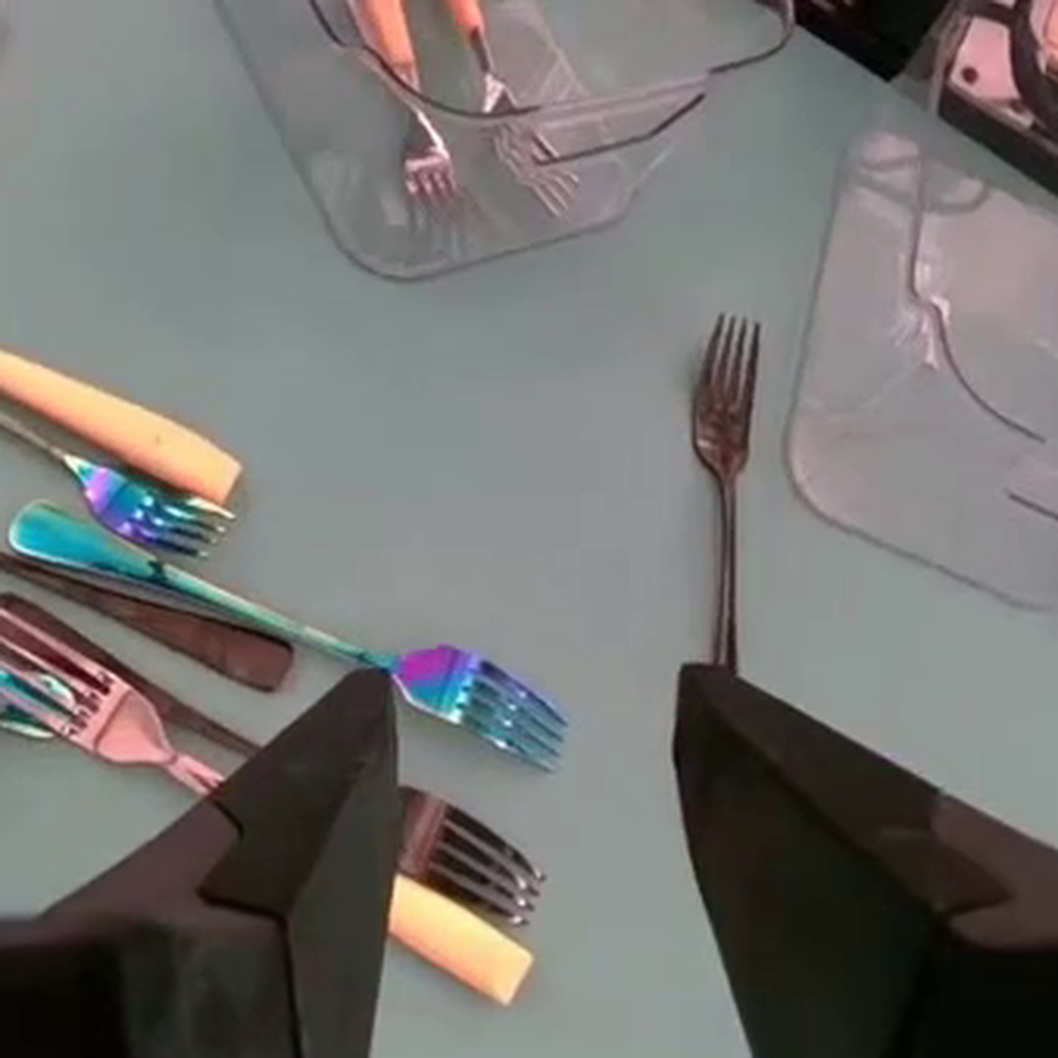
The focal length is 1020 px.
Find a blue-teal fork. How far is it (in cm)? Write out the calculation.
Position in the image: (454, 685)
Edge pixels: (22, 509), (564, 734)
Apparent size = sqrt((564 - 22)^2 + (734 - 509)^2) = 587 px
True size ≈ 20.3 cm
Distance = focal length * true size / apparent size = 1020 * 20.3 / 587 = 35.3 cm
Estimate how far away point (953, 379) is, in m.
0.47
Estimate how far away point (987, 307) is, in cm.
49.2
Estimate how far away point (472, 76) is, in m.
0.46
